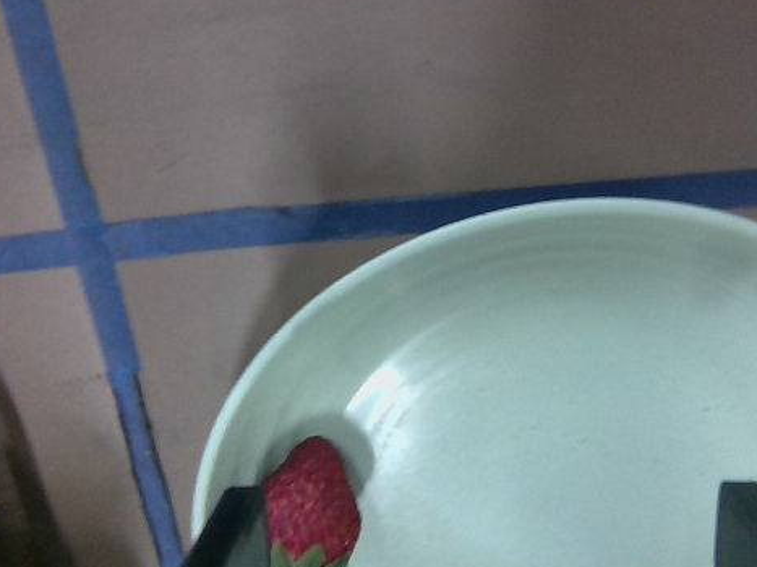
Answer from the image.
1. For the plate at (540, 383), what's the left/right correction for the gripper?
right by 1.5 centimetres
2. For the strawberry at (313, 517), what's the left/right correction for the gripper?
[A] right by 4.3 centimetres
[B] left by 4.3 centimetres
B
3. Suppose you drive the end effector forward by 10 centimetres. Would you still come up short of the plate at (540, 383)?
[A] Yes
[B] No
B
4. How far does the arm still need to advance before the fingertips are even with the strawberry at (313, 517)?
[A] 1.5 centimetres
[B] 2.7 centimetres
B
